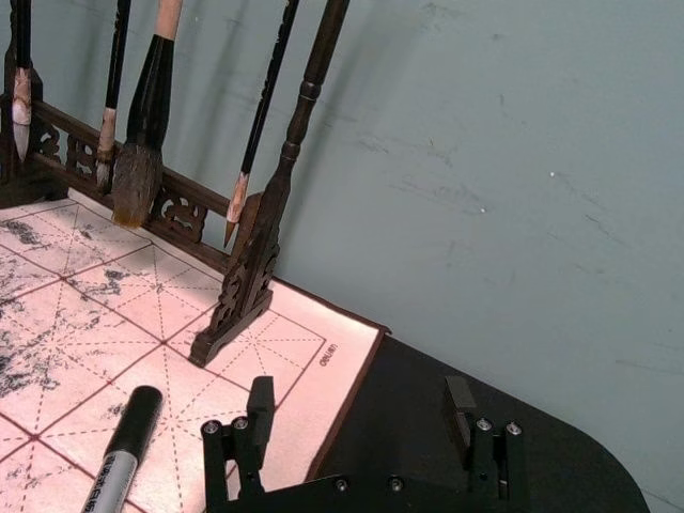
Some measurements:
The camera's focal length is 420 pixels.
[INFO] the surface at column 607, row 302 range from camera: 37.0 centimetres
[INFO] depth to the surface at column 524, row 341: 40.2 centimetres
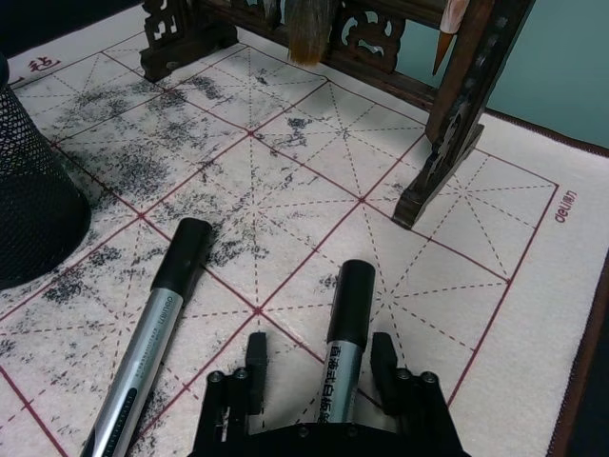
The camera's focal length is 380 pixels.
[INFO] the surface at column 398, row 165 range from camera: 26.9 centimetres
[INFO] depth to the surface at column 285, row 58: 35.7 centimetres
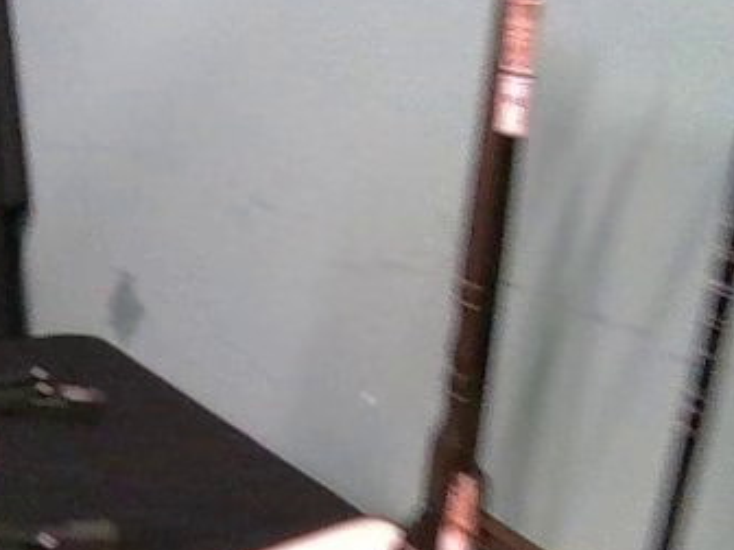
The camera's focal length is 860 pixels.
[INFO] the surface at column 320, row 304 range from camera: 60.2 centimetres
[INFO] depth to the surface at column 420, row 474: 55.0 centimetres
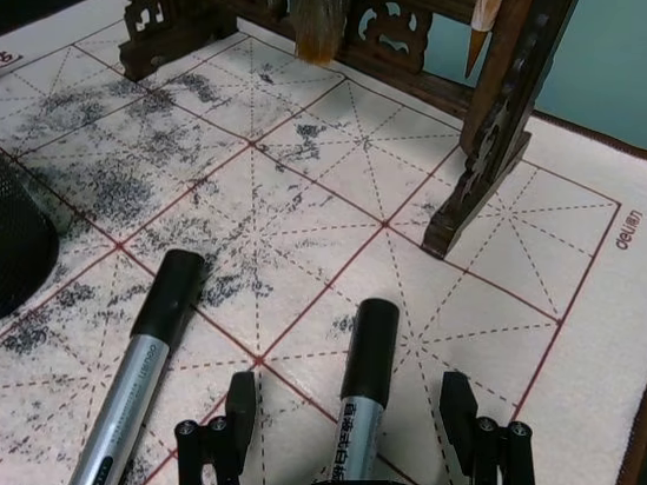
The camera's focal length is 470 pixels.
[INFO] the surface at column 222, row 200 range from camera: 26.5 centimetres
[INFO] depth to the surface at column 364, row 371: 18.5 centimetres
